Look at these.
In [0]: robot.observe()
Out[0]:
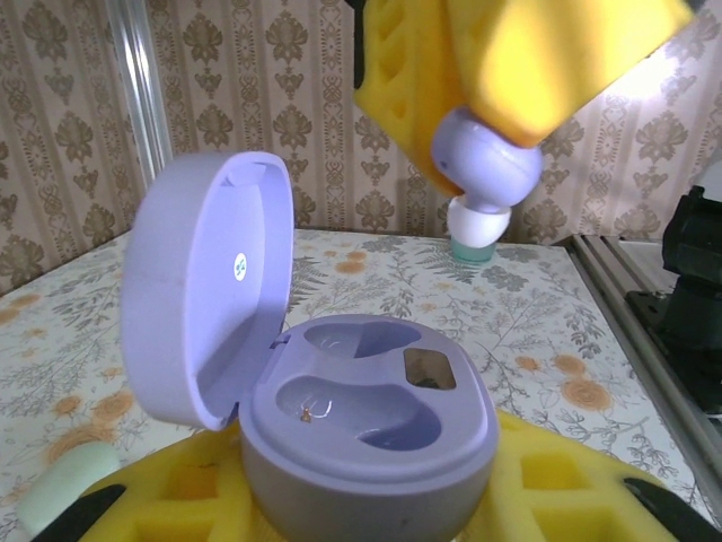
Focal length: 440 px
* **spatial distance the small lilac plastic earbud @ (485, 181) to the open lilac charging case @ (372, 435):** 1.8 inches
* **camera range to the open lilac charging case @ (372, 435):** 2.6 inches
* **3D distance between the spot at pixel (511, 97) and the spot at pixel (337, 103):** 26.7 inches
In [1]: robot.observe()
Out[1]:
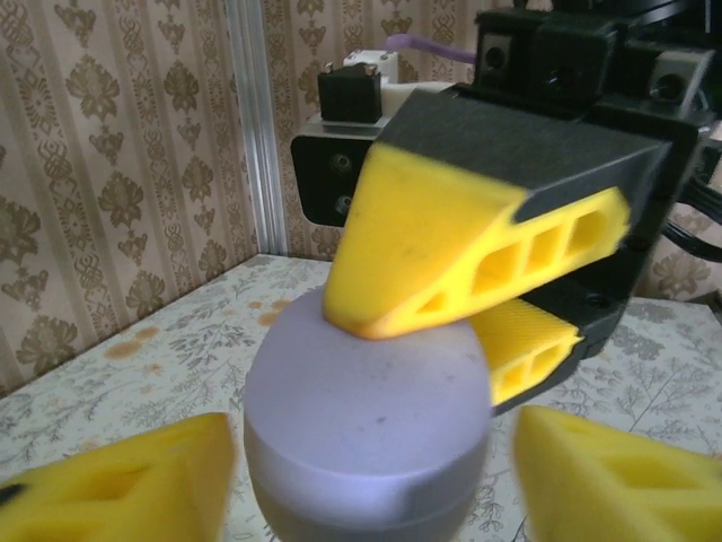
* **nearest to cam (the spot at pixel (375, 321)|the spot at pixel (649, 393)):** The spot at pixel (375, 321)
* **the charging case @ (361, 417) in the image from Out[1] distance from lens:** 2.7 inches
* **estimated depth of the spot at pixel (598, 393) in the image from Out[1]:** 16.4 inches
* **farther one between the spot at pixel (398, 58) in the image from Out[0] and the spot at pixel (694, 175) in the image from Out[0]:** The spot at pixel (694, 175) in the image from Out[0]
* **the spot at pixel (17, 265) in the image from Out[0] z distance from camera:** 22.2 inches
